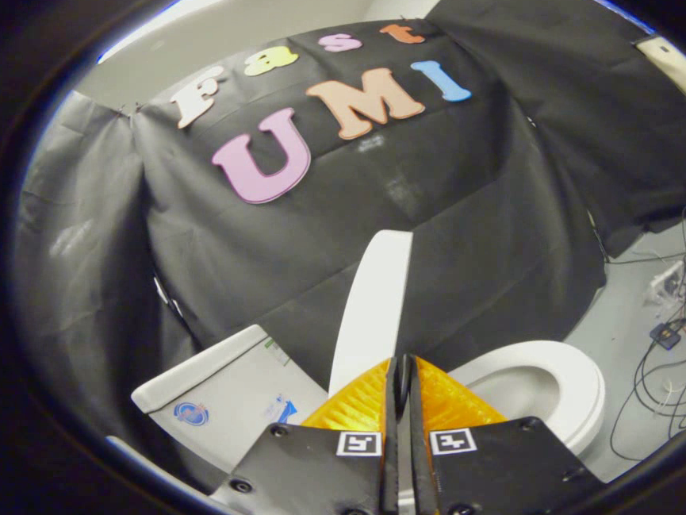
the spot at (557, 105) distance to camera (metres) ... 0.630
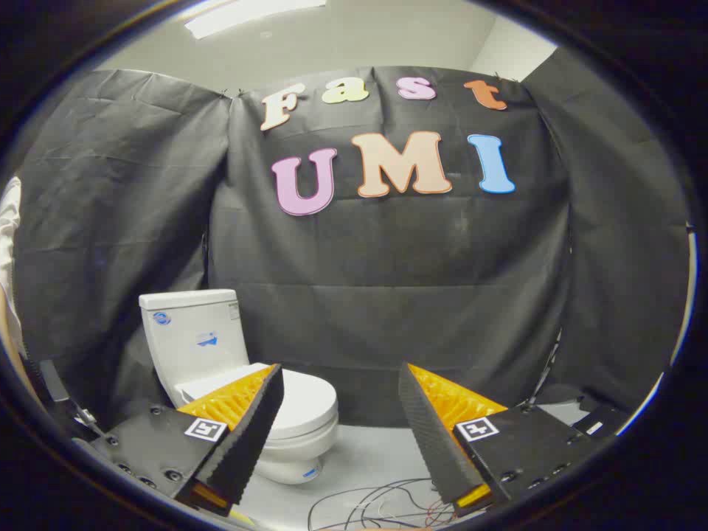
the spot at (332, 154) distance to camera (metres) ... 0.856
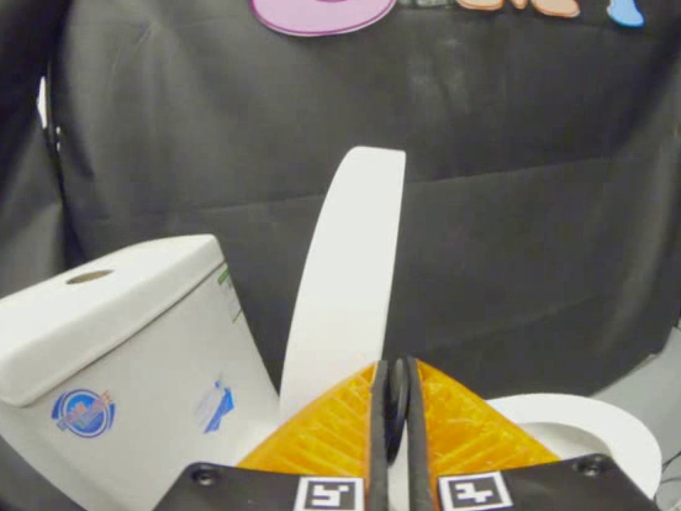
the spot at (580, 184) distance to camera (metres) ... 0.729
